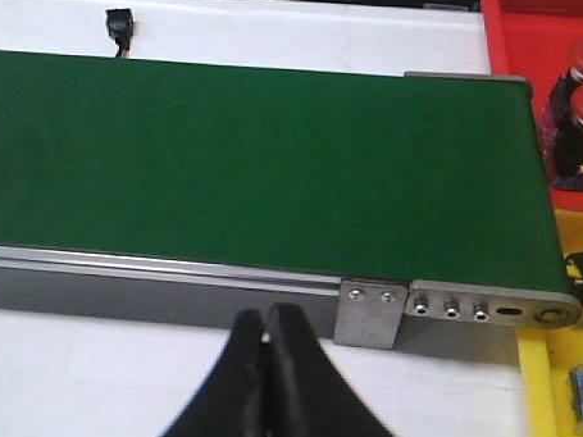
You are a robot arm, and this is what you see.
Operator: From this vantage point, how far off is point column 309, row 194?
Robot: 338 mm
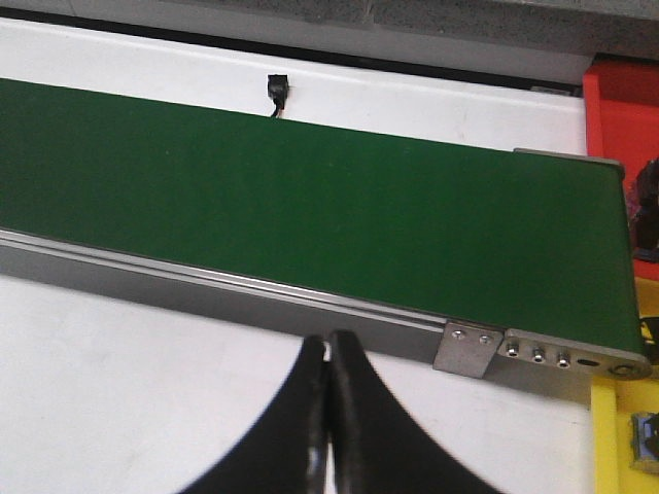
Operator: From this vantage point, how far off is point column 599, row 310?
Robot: 300 mm
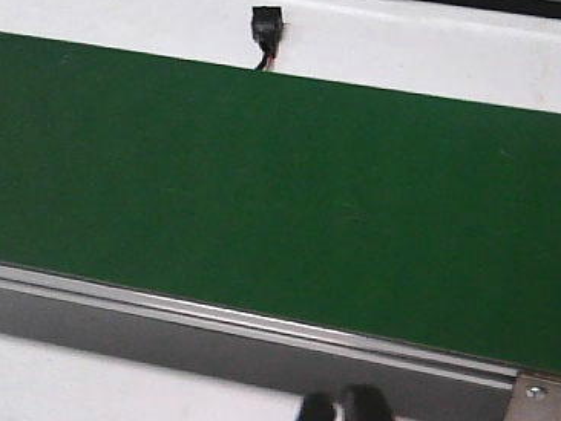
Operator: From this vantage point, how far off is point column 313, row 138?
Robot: 379 mm
